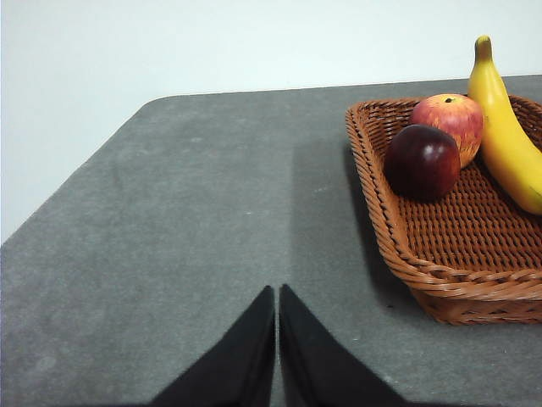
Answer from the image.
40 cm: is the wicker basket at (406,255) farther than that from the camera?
nope
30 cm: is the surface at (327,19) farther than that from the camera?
yep
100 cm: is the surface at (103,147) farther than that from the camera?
nope
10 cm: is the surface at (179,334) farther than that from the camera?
yep
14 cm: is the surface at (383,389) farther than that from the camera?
nope
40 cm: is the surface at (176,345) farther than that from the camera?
nope
